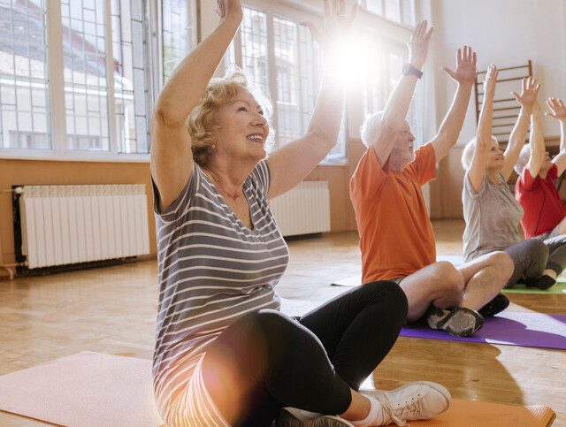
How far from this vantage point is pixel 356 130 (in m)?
7.51

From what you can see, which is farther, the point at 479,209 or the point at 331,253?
the point at 331,253

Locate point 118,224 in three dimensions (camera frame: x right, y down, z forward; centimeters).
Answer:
(-132, 9, 500)

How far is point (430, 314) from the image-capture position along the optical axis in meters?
2.36

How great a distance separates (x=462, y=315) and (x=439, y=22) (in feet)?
25.7

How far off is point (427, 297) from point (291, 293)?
1.25m

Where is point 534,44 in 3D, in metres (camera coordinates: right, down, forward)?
(3.37, -2.26, 8.37)

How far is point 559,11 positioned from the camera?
8.22 meters

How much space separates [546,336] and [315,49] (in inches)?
214

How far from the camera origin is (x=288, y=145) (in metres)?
1.61

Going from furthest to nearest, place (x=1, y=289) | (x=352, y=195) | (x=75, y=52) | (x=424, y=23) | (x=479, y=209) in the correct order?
(x=75, y=52) → (x=1, y=289) → (x=479, y=209) → (x=352, y=195) → (x=424, y=23)

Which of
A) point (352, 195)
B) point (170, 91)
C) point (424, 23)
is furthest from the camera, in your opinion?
point (352, 195)

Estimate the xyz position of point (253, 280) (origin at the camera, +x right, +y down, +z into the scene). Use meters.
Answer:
(-0.06, 0.13, 1.25)

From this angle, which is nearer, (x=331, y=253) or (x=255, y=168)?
(x=255, y=168)

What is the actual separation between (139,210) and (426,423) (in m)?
4.07

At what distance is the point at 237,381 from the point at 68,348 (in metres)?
1.43

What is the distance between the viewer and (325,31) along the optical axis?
162 cm

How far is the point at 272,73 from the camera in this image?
6.47 metres

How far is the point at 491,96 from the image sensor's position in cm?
272

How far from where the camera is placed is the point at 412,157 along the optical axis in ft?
7.20

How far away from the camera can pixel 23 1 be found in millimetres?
4504

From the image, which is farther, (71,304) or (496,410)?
(71,304)

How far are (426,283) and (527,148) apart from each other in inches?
76.3
